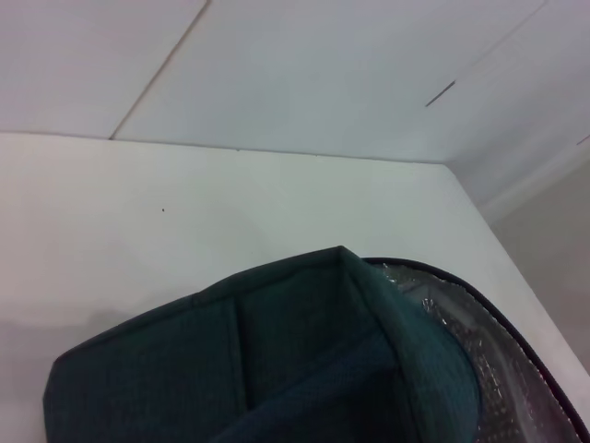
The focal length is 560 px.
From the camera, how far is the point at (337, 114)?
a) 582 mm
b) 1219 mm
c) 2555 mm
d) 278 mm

a

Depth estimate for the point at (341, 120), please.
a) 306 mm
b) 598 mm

b

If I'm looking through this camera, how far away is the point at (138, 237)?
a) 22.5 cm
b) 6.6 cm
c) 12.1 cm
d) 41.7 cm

d

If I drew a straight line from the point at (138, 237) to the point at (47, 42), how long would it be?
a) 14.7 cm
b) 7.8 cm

a

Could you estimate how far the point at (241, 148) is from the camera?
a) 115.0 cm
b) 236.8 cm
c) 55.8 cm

c

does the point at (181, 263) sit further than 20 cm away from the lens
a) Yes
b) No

a

